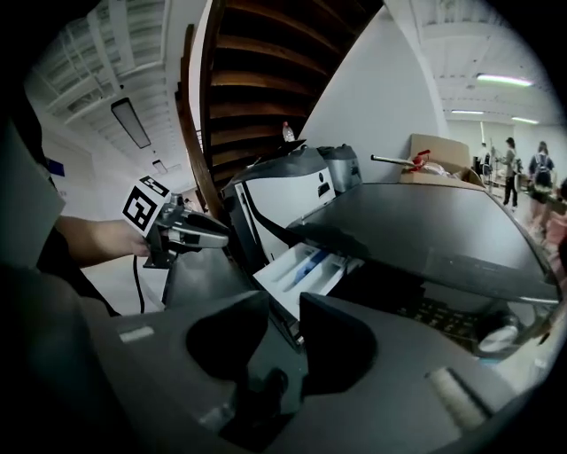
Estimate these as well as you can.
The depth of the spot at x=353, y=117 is 45 in.
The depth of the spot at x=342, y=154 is 41 in.
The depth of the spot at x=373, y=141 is 44 in.
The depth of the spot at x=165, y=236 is 7 in.
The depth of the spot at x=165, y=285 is 68 in.
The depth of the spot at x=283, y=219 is 25 in.
